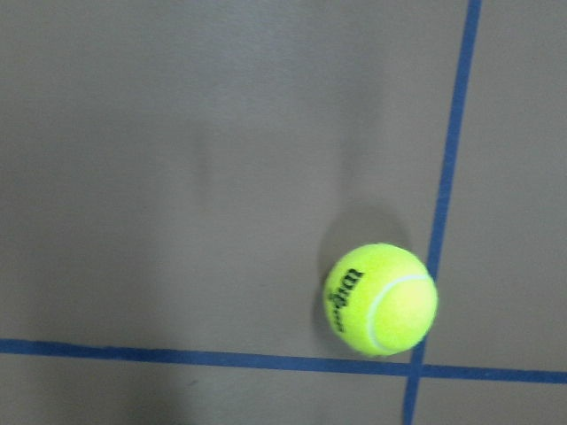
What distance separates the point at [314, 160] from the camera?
10.7 inches
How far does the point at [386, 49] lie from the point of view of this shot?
10.7 inches
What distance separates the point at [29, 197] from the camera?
9.8 inches
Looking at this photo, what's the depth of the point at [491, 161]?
11.3 inches
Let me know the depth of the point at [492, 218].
11.5 inches
